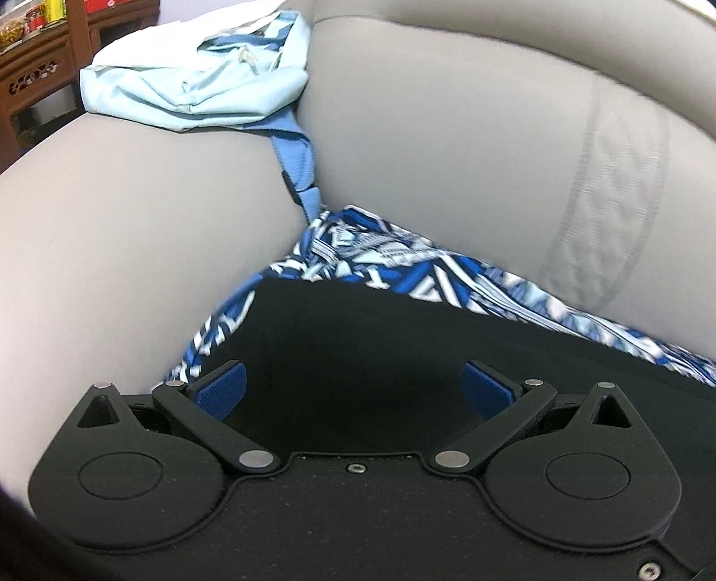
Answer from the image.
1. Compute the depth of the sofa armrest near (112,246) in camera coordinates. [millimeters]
roughly 222 millimeters
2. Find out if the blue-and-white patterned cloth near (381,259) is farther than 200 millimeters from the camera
yes
